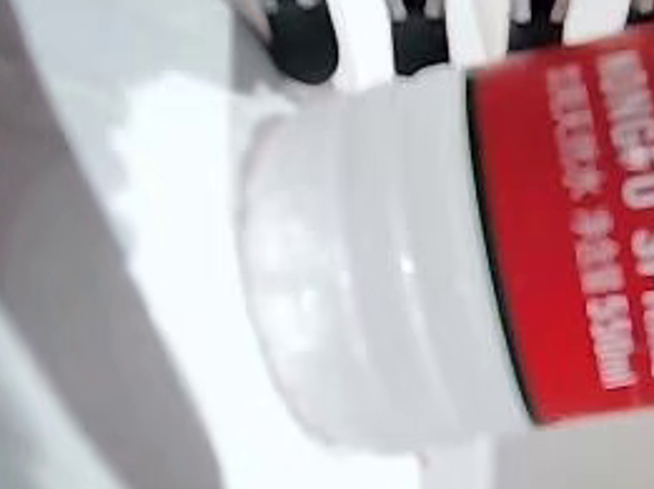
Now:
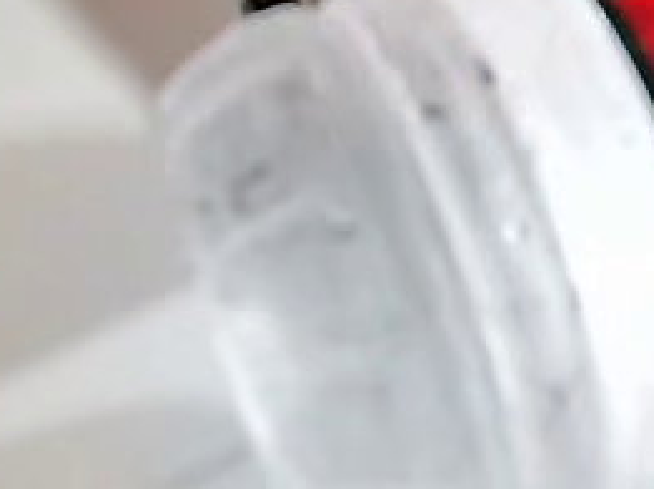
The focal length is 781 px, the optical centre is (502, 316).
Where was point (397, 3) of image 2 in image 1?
moved
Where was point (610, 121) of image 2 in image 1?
moved
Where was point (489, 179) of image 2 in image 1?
moved
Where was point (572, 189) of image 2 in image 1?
moved
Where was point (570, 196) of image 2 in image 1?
moved
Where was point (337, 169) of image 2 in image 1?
moved
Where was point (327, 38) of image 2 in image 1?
moved
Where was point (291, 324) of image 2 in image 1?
moved
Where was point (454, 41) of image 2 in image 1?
moved
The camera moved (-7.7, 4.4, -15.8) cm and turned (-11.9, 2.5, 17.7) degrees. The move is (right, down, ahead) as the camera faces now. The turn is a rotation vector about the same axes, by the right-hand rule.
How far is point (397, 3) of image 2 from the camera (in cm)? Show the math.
Same point in image 1: it moved, so can't triangulate
Depth ≈ 7.2 cm
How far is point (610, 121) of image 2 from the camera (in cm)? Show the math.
Same point in image 1: it moved, so can't triangulate
Depth ≈ 7.1 cm
